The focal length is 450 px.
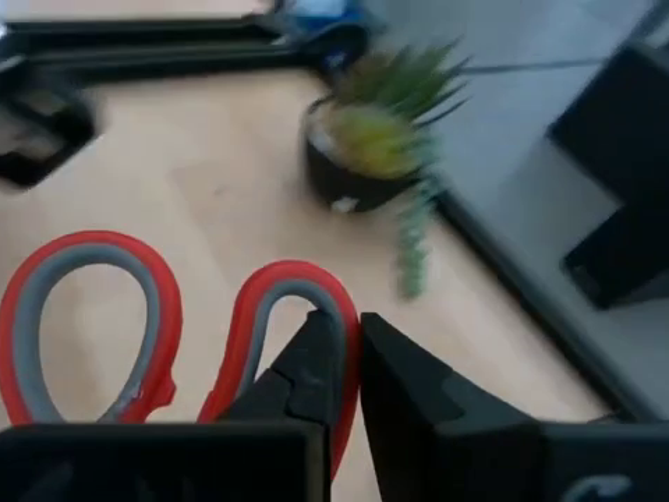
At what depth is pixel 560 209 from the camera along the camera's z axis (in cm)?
198.9

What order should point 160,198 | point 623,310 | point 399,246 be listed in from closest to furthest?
point 160,198 < point 399,246 < point 623,310

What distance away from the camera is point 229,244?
1.055ft

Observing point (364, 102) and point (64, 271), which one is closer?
point (64, 271)

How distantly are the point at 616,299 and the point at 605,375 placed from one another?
1499 mm

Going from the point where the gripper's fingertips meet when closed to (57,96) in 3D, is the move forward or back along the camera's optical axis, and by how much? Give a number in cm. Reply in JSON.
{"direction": "forward", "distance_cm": 5.8}

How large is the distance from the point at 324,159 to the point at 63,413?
0.751ft

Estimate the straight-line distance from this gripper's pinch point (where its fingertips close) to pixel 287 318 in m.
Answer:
0.196

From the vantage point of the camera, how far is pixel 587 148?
222.0cm

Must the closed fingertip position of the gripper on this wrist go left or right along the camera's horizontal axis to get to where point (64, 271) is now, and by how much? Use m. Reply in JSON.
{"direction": "left", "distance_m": 0.064}

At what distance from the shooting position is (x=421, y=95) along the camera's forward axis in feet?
1.125

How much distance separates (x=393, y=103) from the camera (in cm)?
34.2

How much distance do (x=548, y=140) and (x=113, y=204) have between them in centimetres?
243.9

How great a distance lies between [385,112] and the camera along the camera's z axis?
33.9 centimetres

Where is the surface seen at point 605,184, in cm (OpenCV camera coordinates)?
(124.2, -30.5, 217.3)

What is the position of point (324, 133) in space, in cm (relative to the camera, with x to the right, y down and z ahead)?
(-0.8, -8.7, 33.3)

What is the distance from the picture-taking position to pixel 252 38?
0.473 metres

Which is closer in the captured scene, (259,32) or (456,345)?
(456,345)

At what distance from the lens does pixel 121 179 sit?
1.061ft

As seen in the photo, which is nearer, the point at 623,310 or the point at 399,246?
the point at 399,246

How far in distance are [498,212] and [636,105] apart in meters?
0.812

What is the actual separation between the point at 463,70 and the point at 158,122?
2.501 metres

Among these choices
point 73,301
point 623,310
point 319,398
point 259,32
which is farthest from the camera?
point 623,310

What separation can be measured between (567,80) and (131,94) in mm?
3151

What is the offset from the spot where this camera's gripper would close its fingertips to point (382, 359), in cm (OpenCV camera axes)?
(0.6, 0.0, -2.9)

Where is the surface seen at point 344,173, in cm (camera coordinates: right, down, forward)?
(0.7, -5.6, 33.2)

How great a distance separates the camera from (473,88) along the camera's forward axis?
244.8 cm
